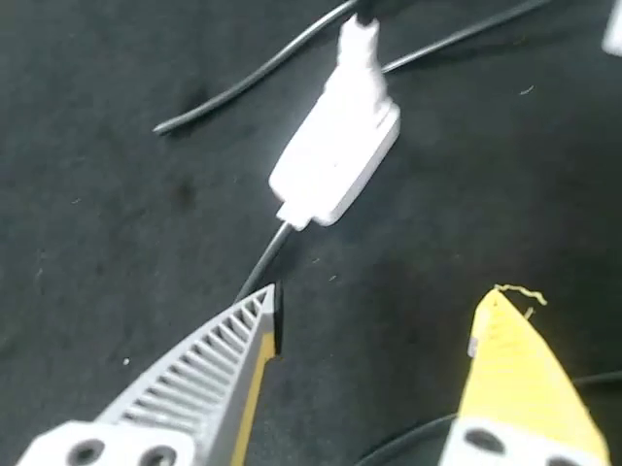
The estimated depth of the white outlet socket at (336, 155) from the camera is sixteen centimetres.
Looking through the camera, the spot at (578, 109) is about seventeen centimetres away.
Seen from the camera, the spot at (34, 27) lies further off than the spot at (345, 177) by about eight centimetres.
Comparing the spot at (331, 48) and the spot at (557, 418), the more distant object is the spot at (331, 48).
Between the spot at (217, 434) and the spot at (97, 150), the lens is nearest to the spot at (217, 434).
The white outlet socket at (336, 155) and the spot at (557, 418) are ten centimetres apart.
